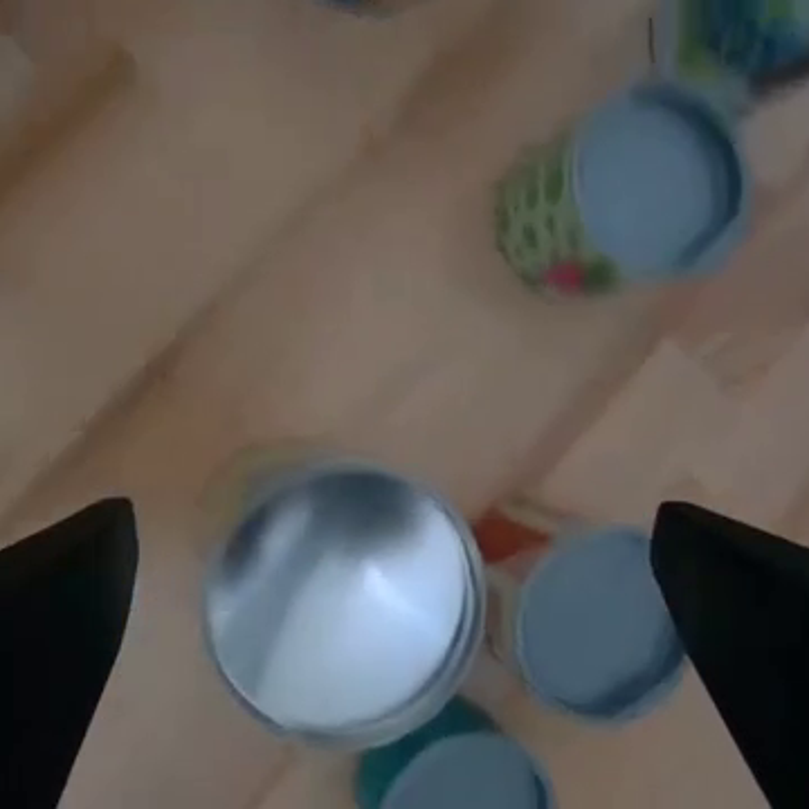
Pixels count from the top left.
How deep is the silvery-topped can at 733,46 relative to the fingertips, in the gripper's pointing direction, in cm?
19.3
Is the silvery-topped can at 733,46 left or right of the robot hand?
right
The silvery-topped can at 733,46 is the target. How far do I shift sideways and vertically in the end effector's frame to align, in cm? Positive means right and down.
[13.1, -9.1]
